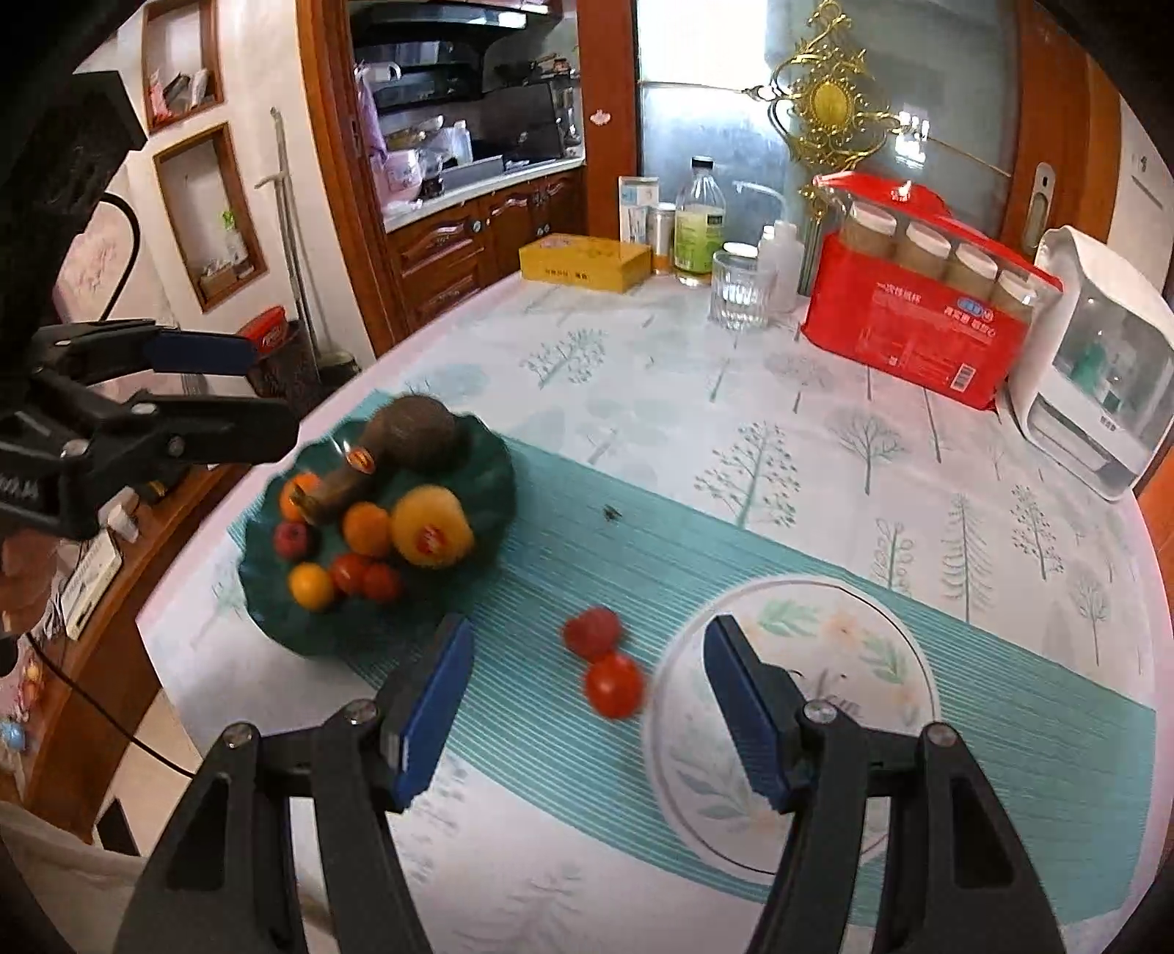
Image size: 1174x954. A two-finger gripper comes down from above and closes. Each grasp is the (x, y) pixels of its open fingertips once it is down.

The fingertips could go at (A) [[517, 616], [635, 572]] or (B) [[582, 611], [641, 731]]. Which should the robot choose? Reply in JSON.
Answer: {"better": "B", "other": "misses"}

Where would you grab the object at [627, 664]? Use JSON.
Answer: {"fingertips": [[561, 686], [647, 654]]}

